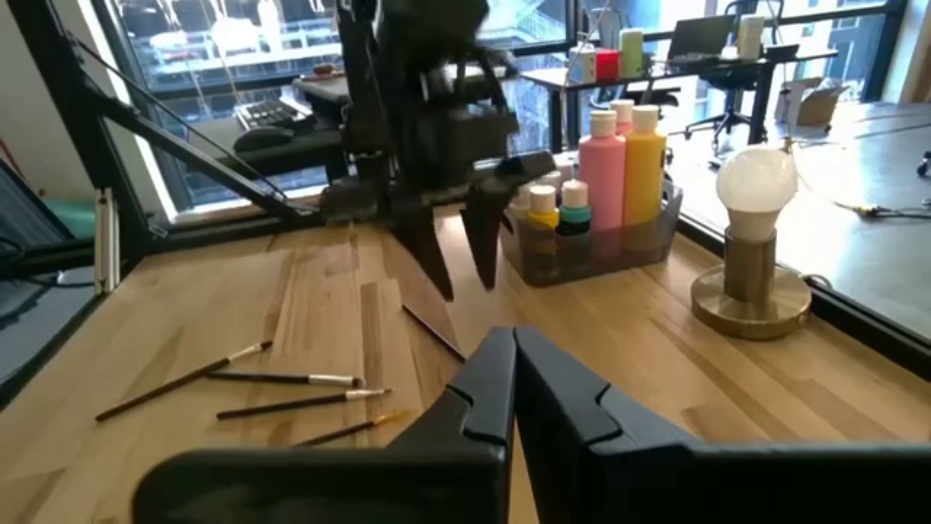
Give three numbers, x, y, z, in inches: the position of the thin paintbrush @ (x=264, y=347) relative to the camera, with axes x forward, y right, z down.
(18.1, -8.1, 3.3)
